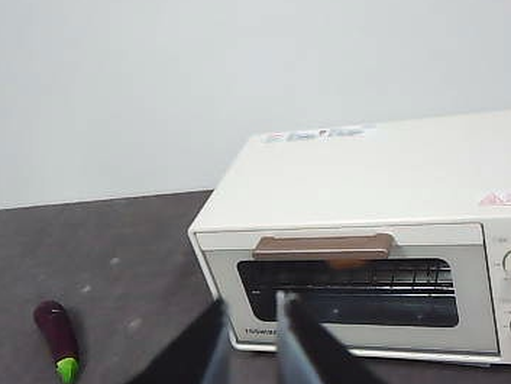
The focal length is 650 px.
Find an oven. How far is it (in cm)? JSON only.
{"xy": [394, 181], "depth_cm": 65.3}
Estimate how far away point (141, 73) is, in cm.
108.0
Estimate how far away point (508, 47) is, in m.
0.918
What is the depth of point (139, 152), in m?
1.172
